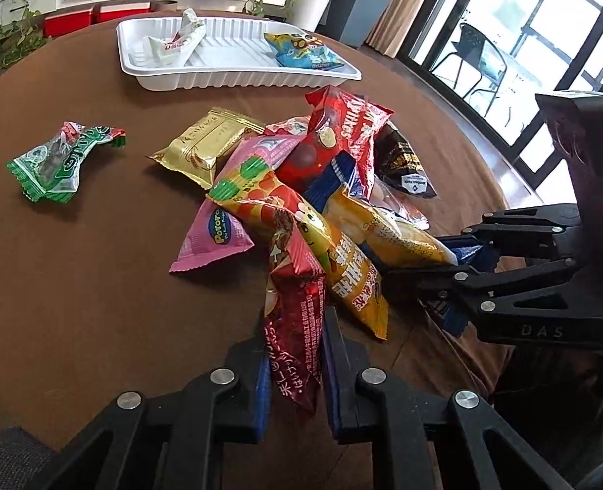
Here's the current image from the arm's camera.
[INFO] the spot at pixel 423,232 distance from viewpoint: 16.1 cm
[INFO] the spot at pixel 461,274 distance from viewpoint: 13.7 cm
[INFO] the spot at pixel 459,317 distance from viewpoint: 16.3 cm
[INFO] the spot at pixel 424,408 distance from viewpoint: 6.8 cm
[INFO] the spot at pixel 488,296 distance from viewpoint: 12.1 cm
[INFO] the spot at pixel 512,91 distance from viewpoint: 175.7 cm
